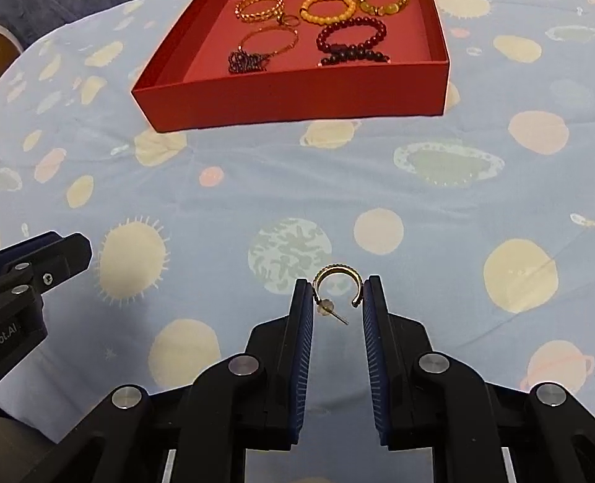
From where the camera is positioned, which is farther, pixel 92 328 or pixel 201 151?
pixel 201 151

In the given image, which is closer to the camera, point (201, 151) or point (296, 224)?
point (296, 224)

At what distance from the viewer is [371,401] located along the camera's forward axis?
18.2 centimetres

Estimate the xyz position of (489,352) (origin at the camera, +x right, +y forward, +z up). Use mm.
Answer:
(98, 177, -61)

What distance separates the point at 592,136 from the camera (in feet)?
0.70

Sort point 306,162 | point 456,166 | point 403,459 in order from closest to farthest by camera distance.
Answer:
point 403,459, point 456,166, point 306,162

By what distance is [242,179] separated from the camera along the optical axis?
0.877ft

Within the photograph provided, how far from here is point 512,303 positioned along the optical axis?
185 mm

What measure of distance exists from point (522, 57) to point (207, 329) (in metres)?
0.33

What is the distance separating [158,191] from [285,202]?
0.347 feet

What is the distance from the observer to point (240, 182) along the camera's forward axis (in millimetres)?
266

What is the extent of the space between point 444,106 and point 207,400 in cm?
24.8

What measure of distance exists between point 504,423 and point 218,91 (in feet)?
0.87

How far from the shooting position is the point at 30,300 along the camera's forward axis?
10.6cm

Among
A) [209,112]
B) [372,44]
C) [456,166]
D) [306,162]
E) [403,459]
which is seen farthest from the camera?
[372,44]

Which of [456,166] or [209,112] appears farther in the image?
[209,112]

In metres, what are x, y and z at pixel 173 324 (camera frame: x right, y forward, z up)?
(-0.078, 0.229, -0.053)

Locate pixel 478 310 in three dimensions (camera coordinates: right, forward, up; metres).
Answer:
(0.096, 0.189, -0.040)

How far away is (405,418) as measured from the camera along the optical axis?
2.57 inches

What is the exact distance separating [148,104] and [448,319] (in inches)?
10.55

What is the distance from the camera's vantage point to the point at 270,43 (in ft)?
1.12

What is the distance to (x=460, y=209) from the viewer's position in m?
0.22

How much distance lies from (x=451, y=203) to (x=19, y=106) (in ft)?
1.92
